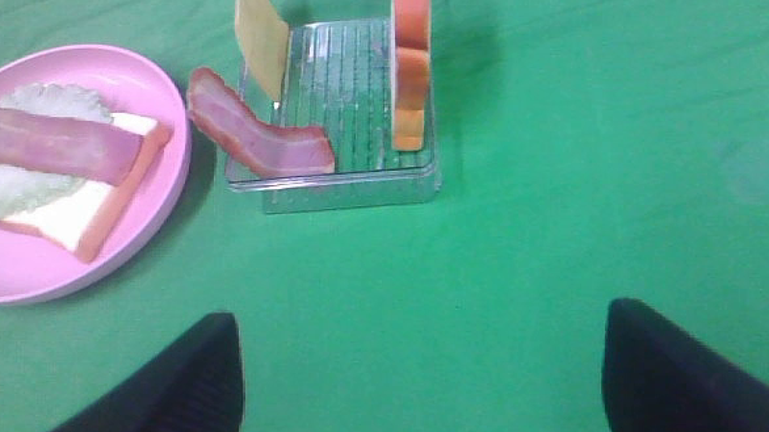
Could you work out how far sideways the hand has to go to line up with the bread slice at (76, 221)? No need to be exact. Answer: left: 21cm
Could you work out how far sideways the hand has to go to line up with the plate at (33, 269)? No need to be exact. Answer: left: 24cm
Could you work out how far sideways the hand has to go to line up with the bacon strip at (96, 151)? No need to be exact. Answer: left: 20cm
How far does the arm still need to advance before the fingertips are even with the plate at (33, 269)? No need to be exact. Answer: 29cm
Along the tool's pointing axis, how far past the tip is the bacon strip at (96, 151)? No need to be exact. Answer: 32cm
